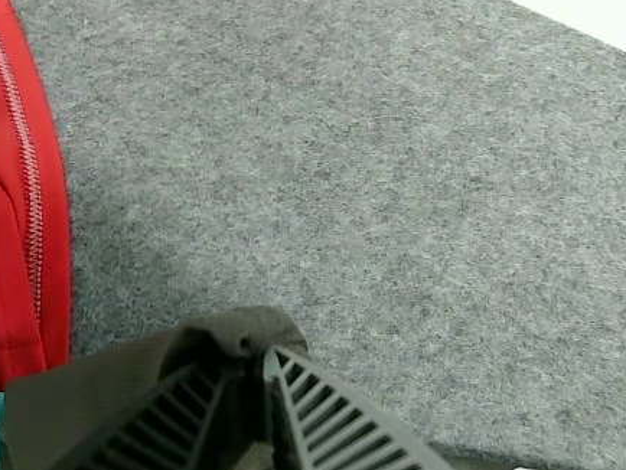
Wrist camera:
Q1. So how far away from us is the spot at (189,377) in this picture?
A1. 11.9 cm

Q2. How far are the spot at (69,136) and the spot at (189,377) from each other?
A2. 17.1 cm

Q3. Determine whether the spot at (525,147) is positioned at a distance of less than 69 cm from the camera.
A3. yep

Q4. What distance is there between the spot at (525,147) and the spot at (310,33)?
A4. 10.8 cm

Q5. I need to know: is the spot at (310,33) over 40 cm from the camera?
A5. nope

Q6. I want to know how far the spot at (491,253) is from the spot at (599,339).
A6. 5.2 cm

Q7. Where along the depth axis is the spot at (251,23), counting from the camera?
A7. 29.7 cm

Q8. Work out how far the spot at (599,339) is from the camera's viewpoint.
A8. 26.3 cm

